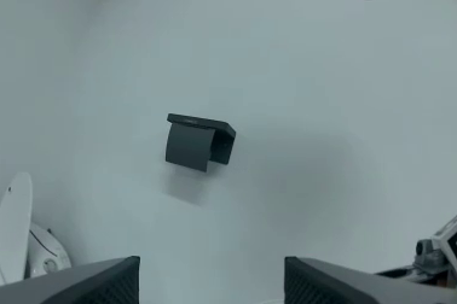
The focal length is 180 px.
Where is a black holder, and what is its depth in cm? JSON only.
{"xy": [200, 142], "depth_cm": 44.4}
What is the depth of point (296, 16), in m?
0.467
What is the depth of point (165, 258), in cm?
57.5
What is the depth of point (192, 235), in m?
0.545
